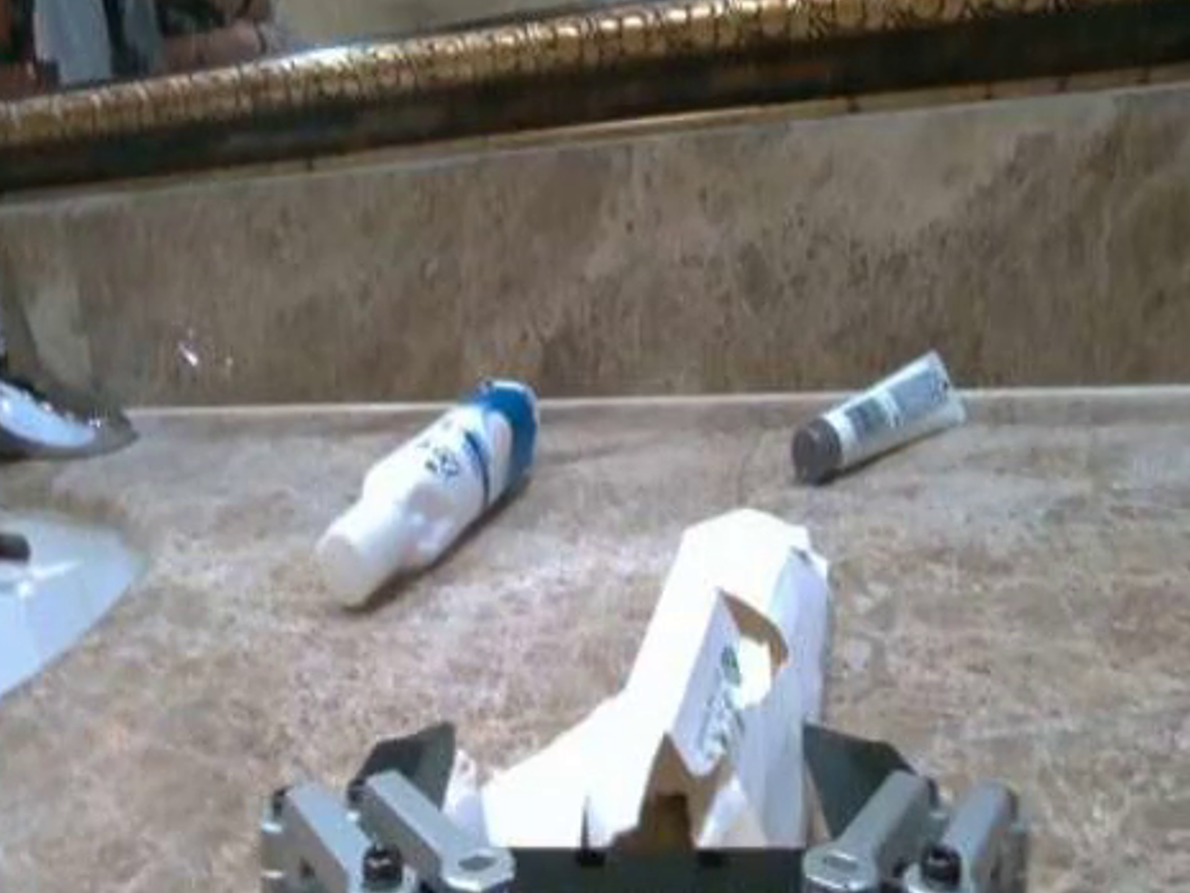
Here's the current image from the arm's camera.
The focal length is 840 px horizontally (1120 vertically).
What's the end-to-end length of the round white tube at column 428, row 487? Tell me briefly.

close to 135 millimetres

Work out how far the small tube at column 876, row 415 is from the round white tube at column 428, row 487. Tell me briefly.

~219 millimetres

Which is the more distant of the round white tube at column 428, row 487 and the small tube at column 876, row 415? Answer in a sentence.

The small tube, it's more distant.

